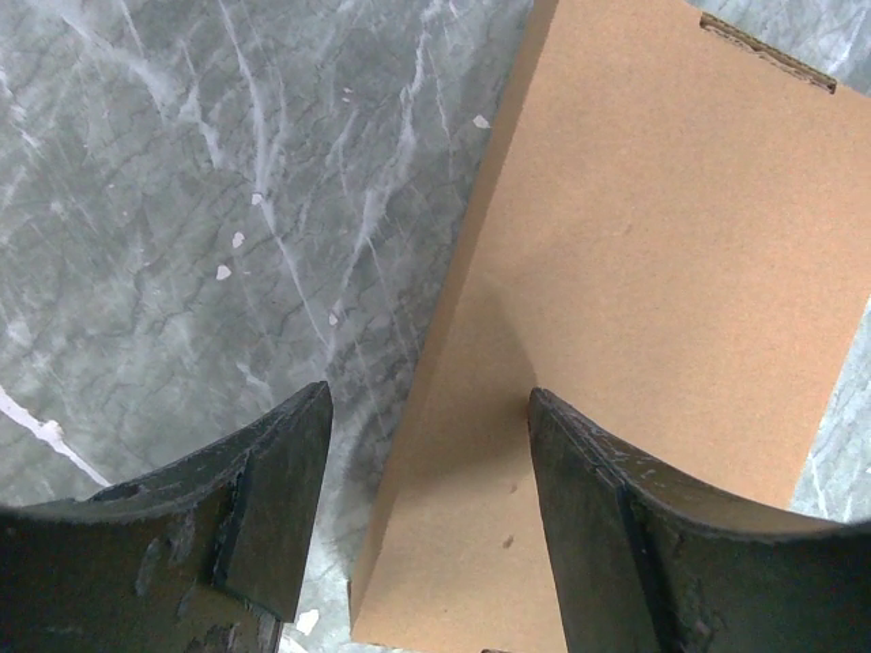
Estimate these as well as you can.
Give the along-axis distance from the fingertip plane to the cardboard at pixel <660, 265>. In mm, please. 33
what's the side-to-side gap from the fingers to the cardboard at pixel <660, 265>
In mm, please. 64 to the right
